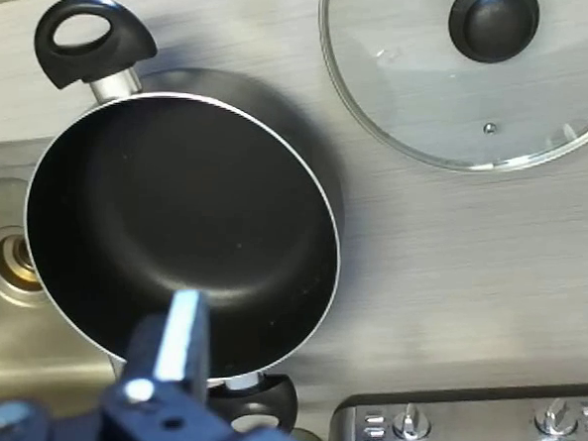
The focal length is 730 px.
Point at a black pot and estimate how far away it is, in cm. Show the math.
Position in the image: (183, 190)
Edges: (101, 347), (242, 76)
Size in pixels = √((242 − 101)² + (347 − 76)²) = 305 px
Actual size ≈ 25.4 cm
Depth = focal length × actual size / size in pixels = 730 × 25.4 / 305 = 60.8 cm
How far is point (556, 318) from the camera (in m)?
0.65
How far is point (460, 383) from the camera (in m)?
0.70
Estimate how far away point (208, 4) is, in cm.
56.6
